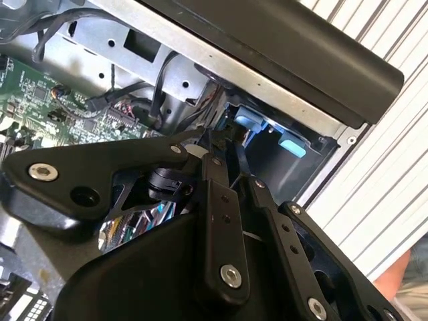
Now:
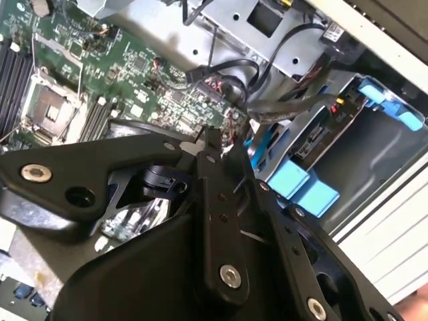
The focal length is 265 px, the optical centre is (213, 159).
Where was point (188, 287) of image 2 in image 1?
on the gripper
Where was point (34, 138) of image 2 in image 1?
out of view
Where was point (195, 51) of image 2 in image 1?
[101, 75]
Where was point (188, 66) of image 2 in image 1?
[95, 91]
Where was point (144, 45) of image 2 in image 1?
[41, 73]
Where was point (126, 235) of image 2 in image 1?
hidden
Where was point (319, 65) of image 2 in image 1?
[212, 87]
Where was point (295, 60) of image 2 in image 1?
[185, 84]
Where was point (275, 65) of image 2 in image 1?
[165, 90]
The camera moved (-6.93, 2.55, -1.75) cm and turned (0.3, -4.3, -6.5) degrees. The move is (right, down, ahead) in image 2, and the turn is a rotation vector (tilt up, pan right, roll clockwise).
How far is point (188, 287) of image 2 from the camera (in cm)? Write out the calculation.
Match in image 1: it moves with the camera, so can't triangulate
Depth by eye ~ 6.4 cm
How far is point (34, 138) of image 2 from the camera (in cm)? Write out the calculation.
Match in image 1: out of view, so can't triangulate
Depth by eye ~ 36.8 cm
